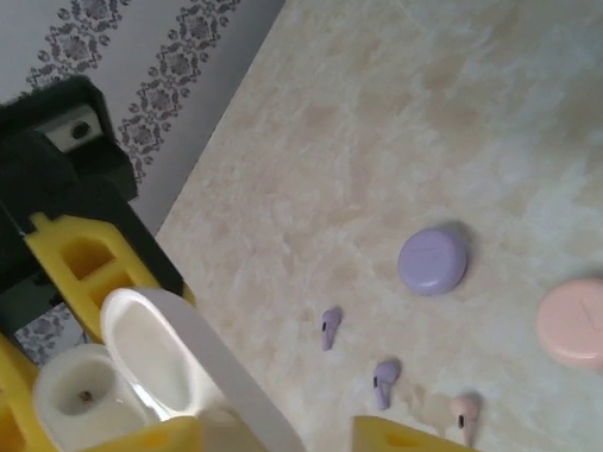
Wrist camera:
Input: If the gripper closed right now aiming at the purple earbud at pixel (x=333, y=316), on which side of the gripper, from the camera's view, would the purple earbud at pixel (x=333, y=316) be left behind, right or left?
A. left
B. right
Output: B. right
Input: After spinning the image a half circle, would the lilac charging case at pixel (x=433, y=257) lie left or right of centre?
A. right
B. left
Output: B. left
